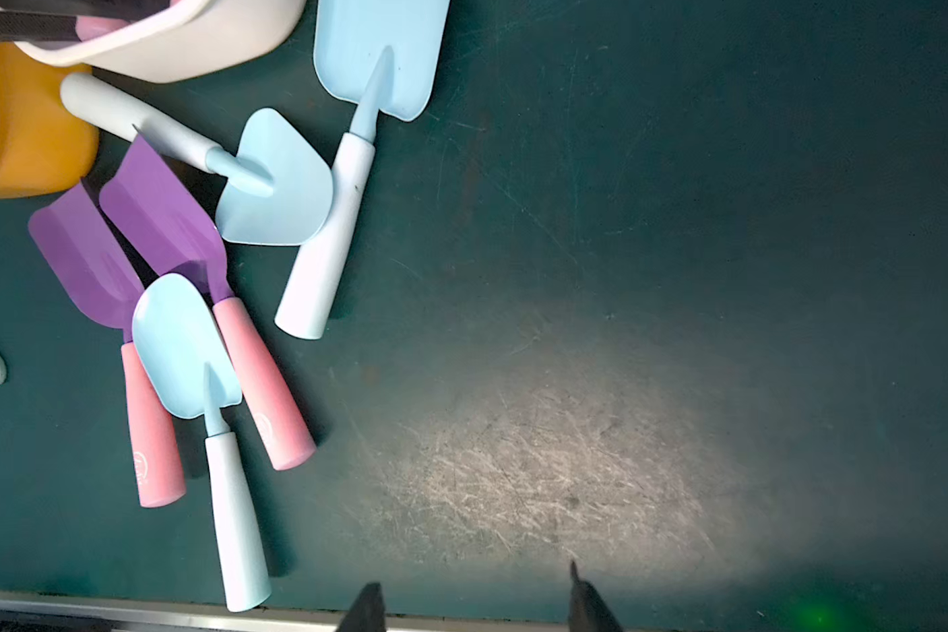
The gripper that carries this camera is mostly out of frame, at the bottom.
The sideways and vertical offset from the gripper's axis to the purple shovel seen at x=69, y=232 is 10.8 inches left and 0.9 inches up.
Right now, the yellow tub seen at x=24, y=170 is 14.3 inches from the gripper tips.
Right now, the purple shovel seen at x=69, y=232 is 14.6 inches from the gripper tips.
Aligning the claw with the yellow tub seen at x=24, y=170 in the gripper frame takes 10.8 inches left and 2.4 inches up.
